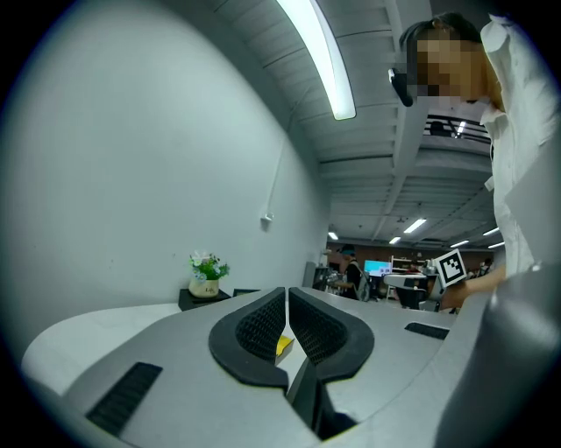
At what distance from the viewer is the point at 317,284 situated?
1.769m

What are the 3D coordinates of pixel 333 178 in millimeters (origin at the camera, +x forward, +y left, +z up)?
(2235, -922, 835)

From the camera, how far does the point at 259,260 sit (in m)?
0.931

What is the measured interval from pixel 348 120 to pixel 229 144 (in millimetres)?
1342

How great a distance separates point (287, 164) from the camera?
116.5 cm

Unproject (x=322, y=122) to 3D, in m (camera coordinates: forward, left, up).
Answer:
(1.277, -0.459, 1.183)

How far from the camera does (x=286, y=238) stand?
1234mm

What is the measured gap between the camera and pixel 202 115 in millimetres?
494

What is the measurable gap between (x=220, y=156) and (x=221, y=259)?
558 millimetres

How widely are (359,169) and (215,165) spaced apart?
6.103ft

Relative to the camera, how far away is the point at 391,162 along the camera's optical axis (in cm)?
144.8

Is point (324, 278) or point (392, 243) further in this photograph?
point (392, 243)

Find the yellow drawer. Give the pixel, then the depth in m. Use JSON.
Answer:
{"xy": [283, 346], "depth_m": 0.361}

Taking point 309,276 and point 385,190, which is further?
point 385,190

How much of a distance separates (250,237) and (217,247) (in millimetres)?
238

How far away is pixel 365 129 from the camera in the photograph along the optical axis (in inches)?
46.87

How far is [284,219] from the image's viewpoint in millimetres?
1182

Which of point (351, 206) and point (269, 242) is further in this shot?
point (351, 206)
